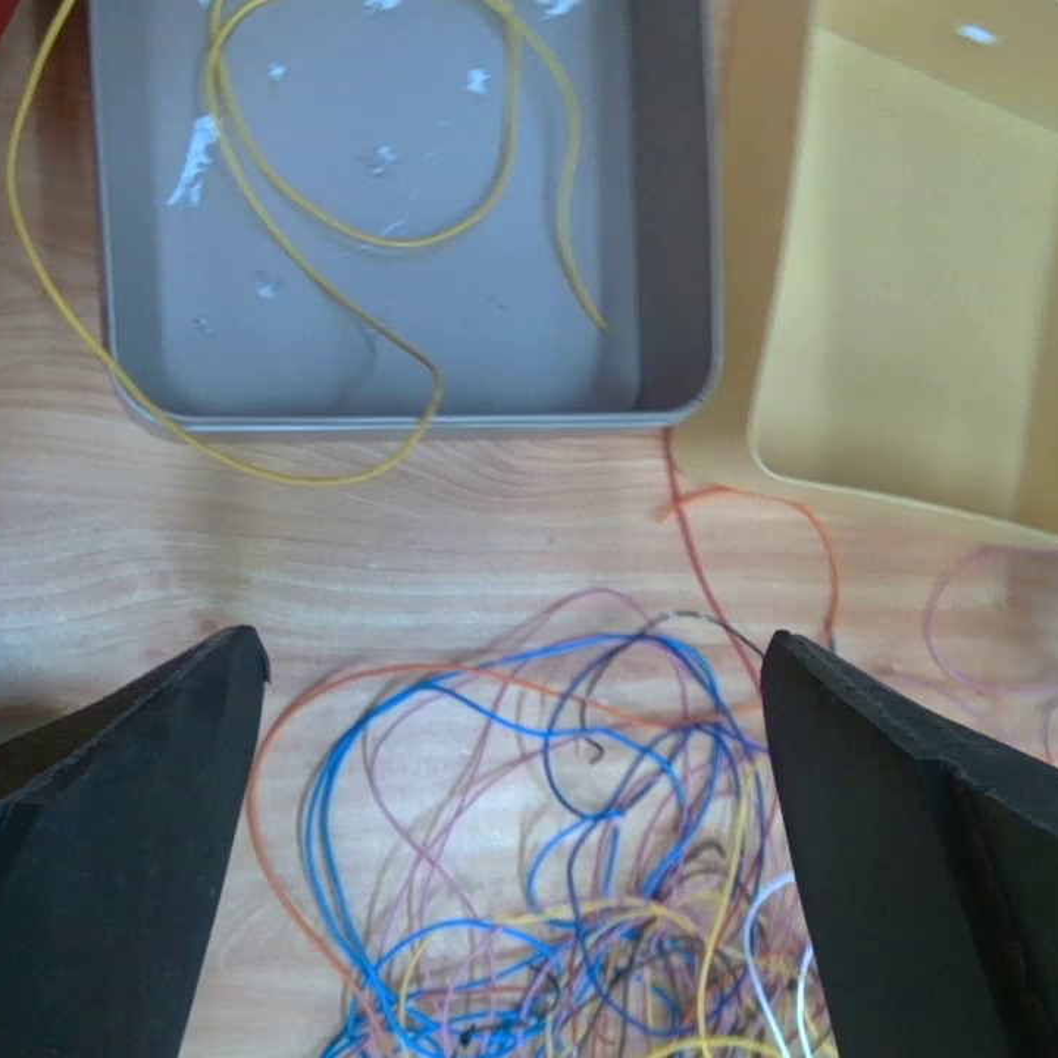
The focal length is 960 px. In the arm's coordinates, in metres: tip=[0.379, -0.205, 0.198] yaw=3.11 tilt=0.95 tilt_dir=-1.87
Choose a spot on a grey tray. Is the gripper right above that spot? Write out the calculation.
Grey tray: pixel (678, 265)
Where the gripper would land: (320, 605)
Gap right in the picture ≈ 0.113 m
Gap up in the picture ≈ 0.118 m
Picture right, in the arm's axes = (cos(yaw), sin(yaw)) = (cos(3.11), sin(3.11)) = (-1.000, 0.032)
Picture up, in the arm's axes = (-sin(yaw), cos(yaw)) = (-0.032, -1.000)
Move = gap right × picture right + gap up × picture up = 0.113 × (-1.000, 0.032) + 0.118 × (-0.032, -1.000) = (-0.117, -0.114) m
Goal = tip + move = (0.379, -0.205) + (-0.117, -0.114) = (0.262, -0.319) m
Length of the move = √((-0.117)² + (-0.114)²) = 0.163 m
Lined up (within 0.02 m)? 0.163 ≥ 0.02, so no
